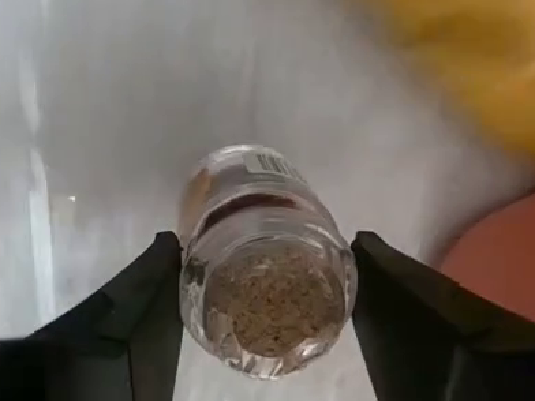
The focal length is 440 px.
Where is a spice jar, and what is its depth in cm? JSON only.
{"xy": [269, 269], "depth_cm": 8.6}
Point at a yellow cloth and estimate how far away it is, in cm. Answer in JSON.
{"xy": [517, 6], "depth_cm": 11.7}
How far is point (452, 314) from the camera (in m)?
0.065
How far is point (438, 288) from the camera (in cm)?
7.4
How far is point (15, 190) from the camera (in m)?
0.143
